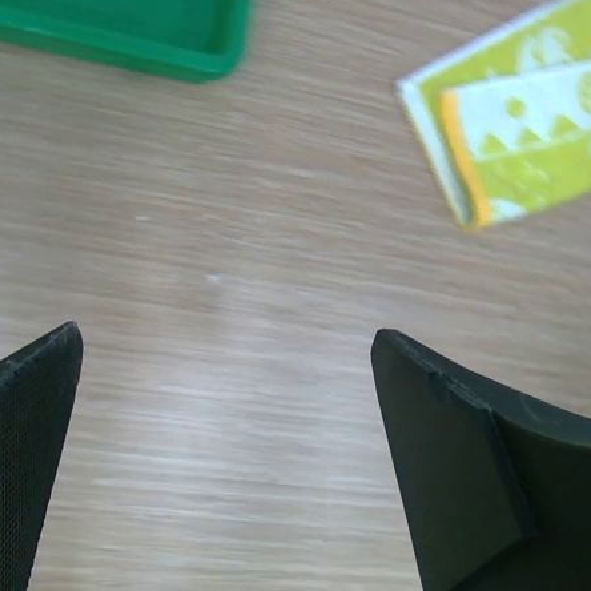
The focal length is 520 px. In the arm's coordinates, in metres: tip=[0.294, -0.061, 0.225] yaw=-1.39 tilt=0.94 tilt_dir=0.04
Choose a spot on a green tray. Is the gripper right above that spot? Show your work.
Green tray: at (157, 12)
Going straight down, the gripper lands at: (179, 316)
Error right in the picture ≈ -0.016 m
Error up in the picture ≈ 0.206 m
Picture right, in the arm's axes = (cos(yaw), sin(yaw)) = (cos(-1.39), sin(-1.39)) = (0.180, -0.984)
Picture up, in the arm's axes = (-sin(yaw), cos(yaw)) = (0.984, 0.180)
Move = error right × picture right + error up × picture up = -0.016 × (0.180, -0.984) + 0.206 × (0.984, 0.180) = (0.200, 0.053) m
Goal = tip + move = (0.294, -0.061) + (0.200, 0.053) = (0.494, -0.008) m
Length of the move = √(0.200² + 0.053²) = 0.207 m
Lined up (within 0.02 m)? 0.207 ≥ 0.02, so no
